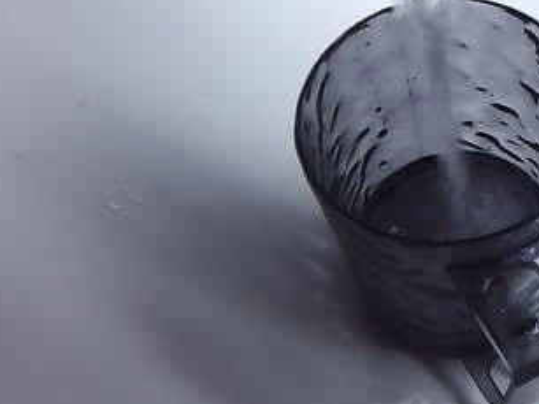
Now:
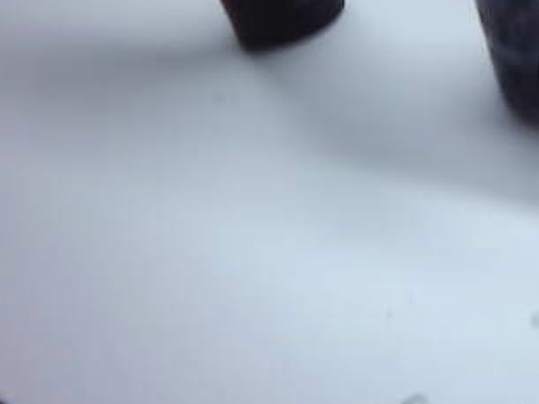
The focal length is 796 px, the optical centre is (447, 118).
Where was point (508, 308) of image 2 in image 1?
out of view
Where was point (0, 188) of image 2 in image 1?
out of view
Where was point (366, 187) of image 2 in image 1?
[166, 390]
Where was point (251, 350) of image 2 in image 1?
out of view
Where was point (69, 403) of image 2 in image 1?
out of view
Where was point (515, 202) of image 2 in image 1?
out of view
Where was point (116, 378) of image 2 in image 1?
out of view
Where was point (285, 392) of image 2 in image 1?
out of view
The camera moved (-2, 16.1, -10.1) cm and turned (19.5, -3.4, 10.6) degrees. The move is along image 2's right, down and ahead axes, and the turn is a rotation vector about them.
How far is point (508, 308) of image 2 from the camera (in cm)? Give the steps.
Match in image 1: out of view, so can't triangulate
Depth by eye ≈ 26.2 cm
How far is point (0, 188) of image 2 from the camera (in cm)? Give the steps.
Match in image 1: out of view, so can't triangulate
Depth by eye ≈ 38.4 cm
